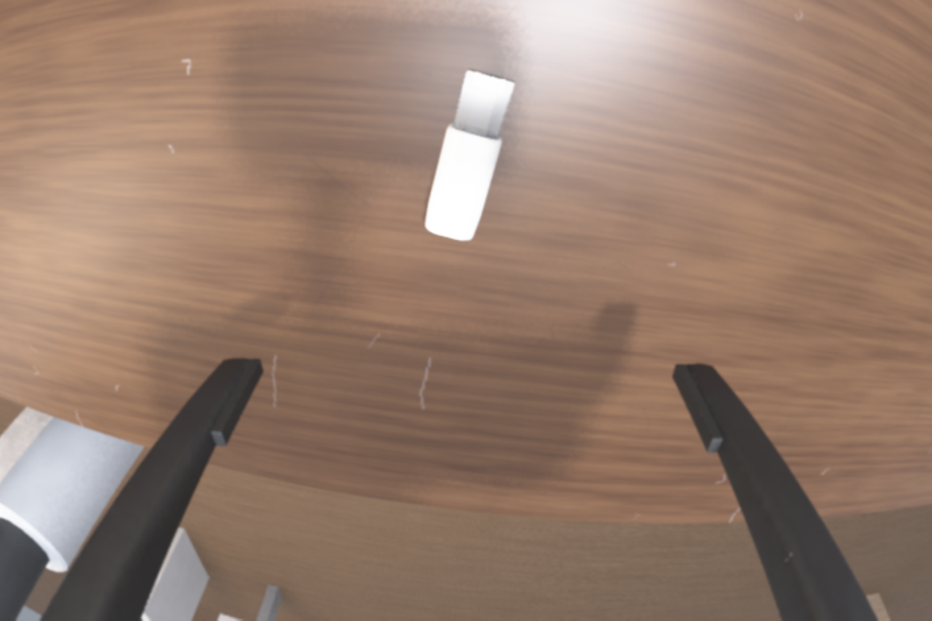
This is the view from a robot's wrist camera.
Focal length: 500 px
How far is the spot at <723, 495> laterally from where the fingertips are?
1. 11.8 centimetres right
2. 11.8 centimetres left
1

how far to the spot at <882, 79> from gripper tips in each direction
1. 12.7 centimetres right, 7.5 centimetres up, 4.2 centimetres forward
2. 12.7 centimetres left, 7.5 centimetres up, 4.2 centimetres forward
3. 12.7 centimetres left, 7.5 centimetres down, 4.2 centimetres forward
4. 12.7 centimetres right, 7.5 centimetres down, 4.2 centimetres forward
1

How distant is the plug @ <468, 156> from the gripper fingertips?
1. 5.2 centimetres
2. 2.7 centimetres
1

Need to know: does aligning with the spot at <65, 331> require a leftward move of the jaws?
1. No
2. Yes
2

